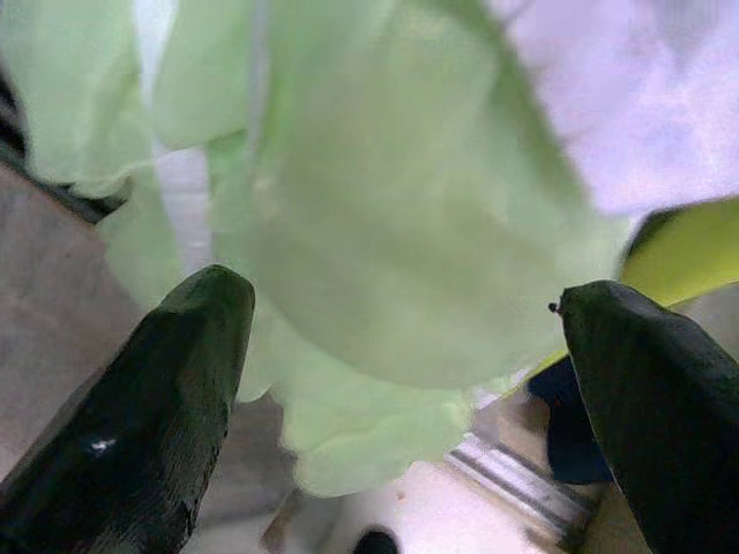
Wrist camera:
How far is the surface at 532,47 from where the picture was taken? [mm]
92 mm
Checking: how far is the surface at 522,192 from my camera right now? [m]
0.130 m
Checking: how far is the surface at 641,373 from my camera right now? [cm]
7.2 cm
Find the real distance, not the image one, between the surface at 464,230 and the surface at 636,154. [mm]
55 mm
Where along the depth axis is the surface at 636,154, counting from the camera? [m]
0.099 m
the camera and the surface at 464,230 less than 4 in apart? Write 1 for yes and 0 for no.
0
